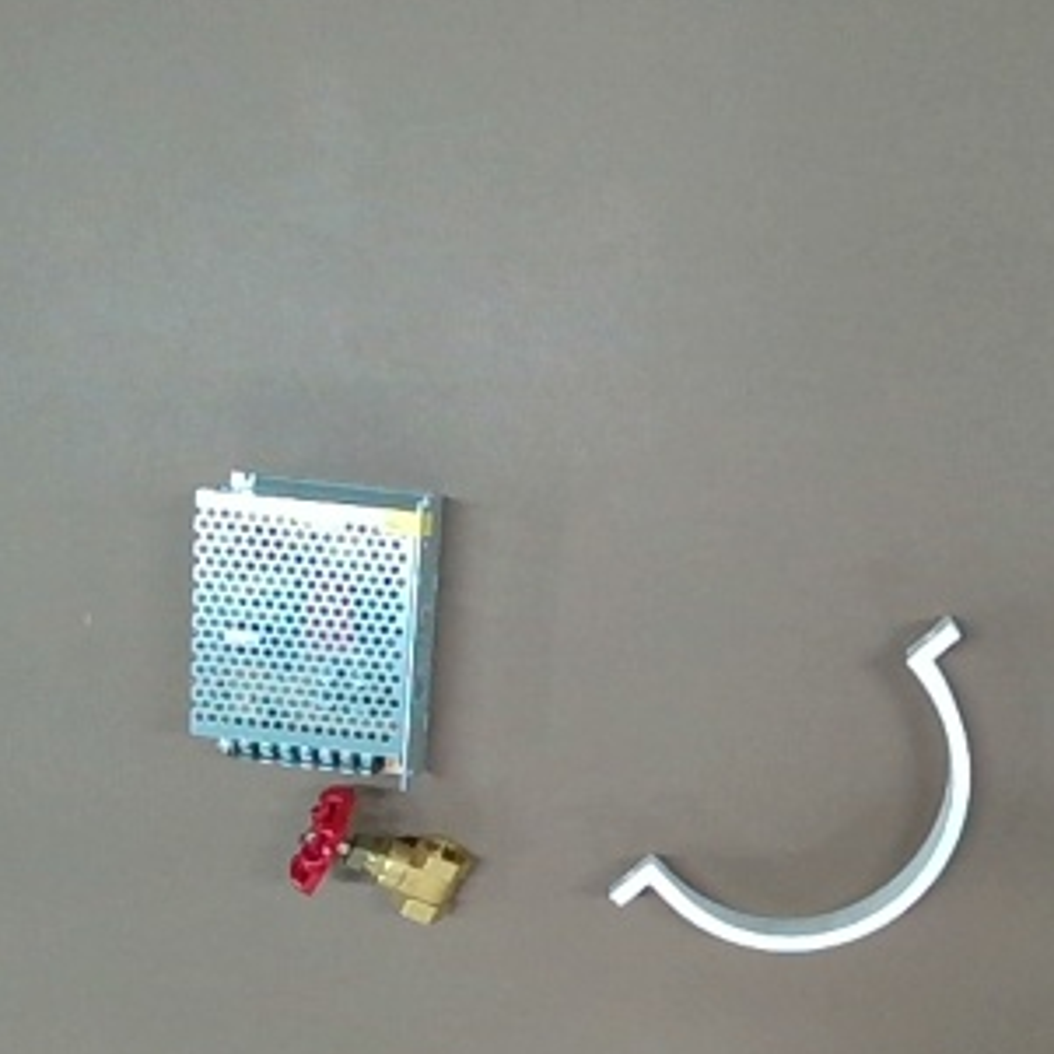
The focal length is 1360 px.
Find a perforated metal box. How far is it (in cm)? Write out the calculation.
Pixel: (313, 572)
Edge pixels: (301, 766), (320, 486)
Apparent span = √((320 - 301)² + (766 - 486)²) = 281 px
Actual span ≈ 12.4 cm
Distance = focal length · actual span / apparent span = 1360 · 12.4 / 281 = 60.0 cm
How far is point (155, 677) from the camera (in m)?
0.636
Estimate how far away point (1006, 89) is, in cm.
56.6
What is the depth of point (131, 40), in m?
0.578
